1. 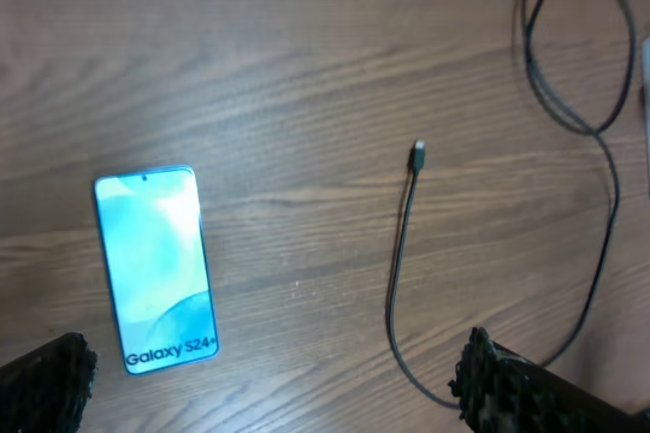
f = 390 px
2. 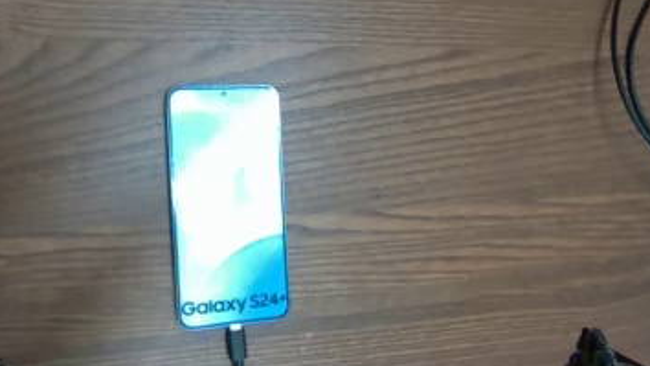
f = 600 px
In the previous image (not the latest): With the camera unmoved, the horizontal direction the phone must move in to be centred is right.
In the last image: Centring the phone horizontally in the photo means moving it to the right.
